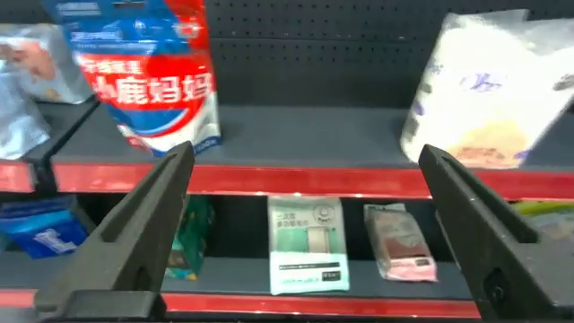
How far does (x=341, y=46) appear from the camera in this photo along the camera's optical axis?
1.813ft

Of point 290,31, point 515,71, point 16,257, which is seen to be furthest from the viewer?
point 16,257

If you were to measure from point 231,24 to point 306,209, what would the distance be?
40.7 cm

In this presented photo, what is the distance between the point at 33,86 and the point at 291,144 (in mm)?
387

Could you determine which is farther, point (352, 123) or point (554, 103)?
point (352, 123)

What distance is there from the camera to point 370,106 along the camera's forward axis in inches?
18.87

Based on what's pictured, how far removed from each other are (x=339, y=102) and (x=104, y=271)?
44.8cm

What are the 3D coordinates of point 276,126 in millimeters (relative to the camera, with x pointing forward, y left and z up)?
(432, 16, 60)

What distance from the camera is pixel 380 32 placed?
0.54m

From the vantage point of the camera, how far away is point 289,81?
533mm

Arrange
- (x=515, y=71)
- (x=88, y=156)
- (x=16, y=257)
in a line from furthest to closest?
(x=16, y=257)
(x=88, y=156)
(x=515, y=71)

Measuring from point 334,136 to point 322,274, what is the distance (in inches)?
13.59

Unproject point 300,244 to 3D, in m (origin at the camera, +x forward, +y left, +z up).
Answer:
(0.645, -0.027, -0.166)

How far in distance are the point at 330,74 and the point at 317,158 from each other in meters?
0.24

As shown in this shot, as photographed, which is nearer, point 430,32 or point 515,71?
point 515,71

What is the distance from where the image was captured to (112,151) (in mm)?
382

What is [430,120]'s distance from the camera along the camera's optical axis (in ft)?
1.13

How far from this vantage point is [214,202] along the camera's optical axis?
2.634 ft

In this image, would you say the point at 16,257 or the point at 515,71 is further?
the point at 16,257

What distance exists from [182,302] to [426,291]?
1.736 feet

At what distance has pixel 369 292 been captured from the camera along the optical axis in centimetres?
64.8

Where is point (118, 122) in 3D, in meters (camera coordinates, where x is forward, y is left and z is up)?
(0.363, 0.207, 0.056)

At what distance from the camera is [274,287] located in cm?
61.7
